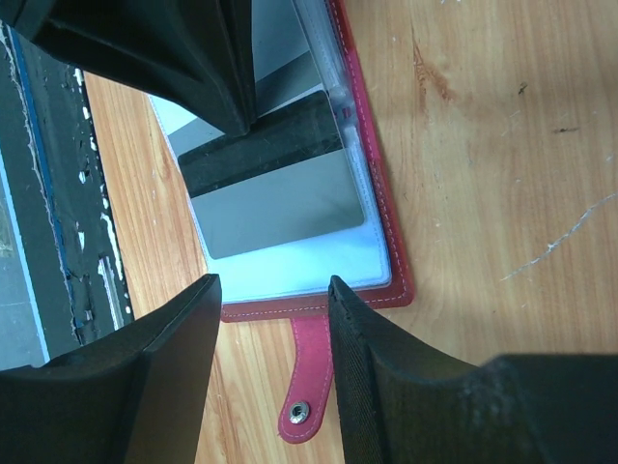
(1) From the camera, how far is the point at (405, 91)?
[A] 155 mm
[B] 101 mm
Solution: [A] 155 mm
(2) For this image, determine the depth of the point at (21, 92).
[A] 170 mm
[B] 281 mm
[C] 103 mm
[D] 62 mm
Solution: [B] 281 mm
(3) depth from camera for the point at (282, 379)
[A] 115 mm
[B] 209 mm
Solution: [B] 209 mm
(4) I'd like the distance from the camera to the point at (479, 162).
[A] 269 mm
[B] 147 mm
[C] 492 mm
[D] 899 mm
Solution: [B] 147 mm
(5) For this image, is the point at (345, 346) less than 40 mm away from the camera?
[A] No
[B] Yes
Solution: [A] No
